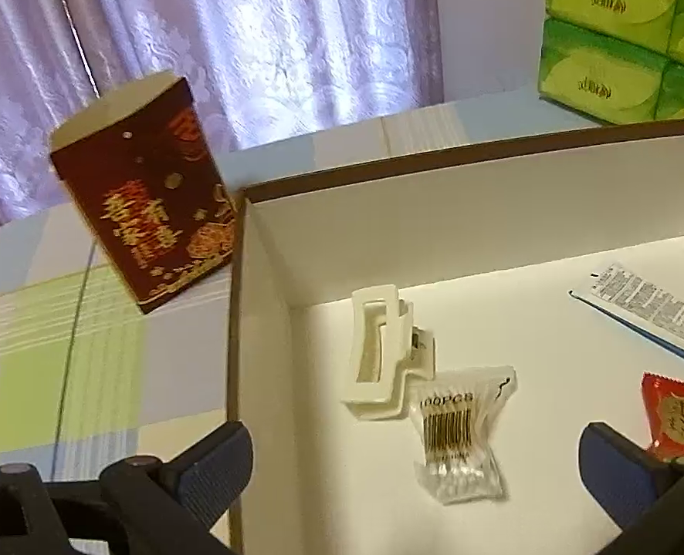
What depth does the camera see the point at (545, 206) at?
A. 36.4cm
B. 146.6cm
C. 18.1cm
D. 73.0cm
A
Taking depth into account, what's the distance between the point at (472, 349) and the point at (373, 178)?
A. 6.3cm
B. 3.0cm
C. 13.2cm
C
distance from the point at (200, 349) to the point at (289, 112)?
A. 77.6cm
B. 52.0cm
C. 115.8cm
C
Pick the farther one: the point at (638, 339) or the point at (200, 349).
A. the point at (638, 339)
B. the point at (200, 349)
B
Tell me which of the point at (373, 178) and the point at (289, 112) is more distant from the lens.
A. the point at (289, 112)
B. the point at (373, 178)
A
